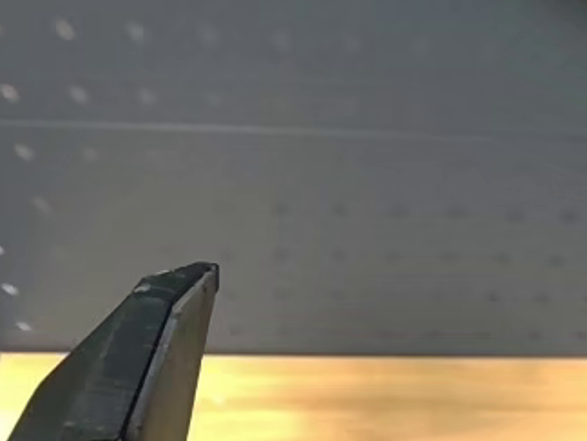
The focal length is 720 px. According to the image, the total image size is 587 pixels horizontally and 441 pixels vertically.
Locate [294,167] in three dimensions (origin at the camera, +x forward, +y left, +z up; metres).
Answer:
(0.274, -0.001, 0.020)

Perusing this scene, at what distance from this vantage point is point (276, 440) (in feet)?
0.97

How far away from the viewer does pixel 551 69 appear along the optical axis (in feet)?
0.81

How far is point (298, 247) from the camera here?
296mm

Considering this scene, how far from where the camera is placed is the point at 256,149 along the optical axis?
0.27 metres

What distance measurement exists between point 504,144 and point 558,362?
0.11 metres

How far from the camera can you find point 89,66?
0.25 meters

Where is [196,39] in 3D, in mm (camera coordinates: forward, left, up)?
(246, 32, 60)

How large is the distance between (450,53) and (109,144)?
12.6cm

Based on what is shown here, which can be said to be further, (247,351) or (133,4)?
(247,351)

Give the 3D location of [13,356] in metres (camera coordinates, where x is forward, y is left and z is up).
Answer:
(0.337, 0.128, -0.063)

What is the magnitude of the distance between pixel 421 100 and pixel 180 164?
0.09 meters

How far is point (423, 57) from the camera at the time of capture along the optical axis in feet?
0.81

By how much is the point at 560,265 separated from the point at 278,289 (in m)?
0.12

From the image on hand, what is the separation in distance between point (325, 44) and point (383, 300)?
0.12 metres

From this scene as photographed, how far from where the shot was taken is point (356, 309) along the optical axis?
1.036 ft

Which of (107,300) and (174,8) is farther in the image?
(107,300)

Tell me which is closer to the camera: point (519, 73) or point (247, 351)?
point (519, 73)

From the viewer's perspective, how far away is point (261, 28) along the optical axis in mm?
243

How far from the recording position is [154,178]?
27.9 centimetres

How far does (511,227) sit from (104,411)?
9.28 inches
